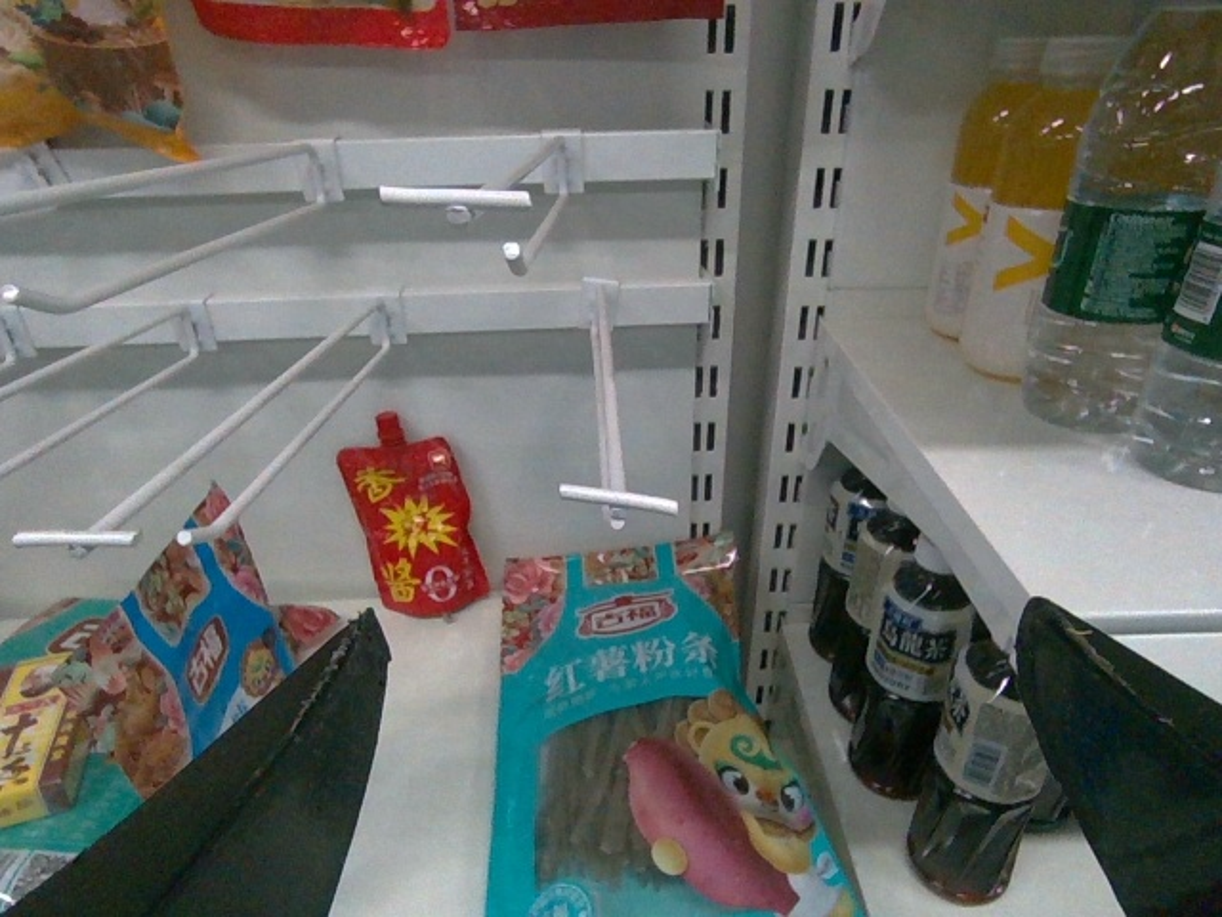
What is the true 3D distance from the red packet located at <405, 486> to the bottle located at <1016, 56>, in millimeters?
The distance is about 497 mm.
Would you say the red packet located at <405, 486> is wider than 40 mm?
yes
